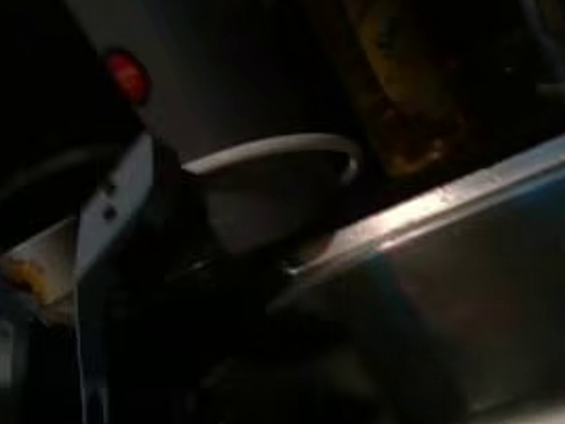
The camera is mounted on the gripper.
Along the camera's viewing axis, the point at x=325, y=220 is 66.8 cm out.
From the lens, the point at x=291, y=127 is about 67.1 cm away.
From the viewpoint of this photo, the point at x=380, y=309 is 61.6 cm away.
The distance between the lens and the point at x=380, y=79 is 63.4 cm.
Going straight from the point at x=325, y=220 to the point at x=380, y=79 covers 11.6 cm.
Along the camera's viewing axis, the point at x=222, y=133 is 65.6 cm out.
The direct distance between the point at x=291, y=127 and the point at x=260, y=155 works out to 8.0 cm.
